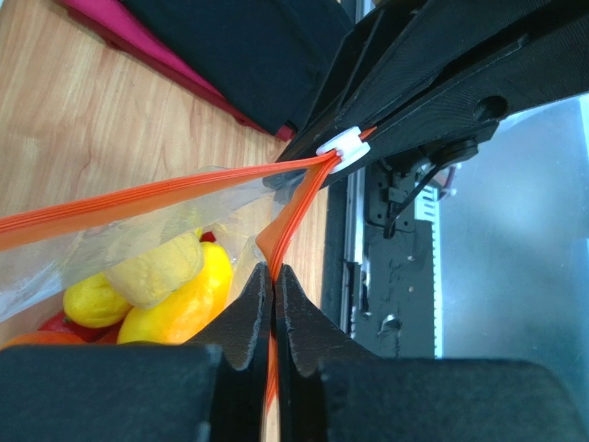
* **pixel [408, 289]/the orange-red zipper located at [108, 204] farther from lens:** pixel [408, 289]
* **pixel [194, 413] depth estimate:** 30 mm
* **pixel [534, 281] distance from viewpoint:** 594 mm
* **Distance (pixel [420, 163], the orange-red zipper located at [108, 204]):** 424 mm
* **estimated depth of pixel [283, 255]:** 131 mm
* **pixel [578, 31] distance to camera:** 105 mm
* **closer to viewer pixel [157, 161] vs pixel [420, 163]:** pixel [157, 161]
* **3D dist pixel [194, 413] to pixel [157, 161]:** 373 mm
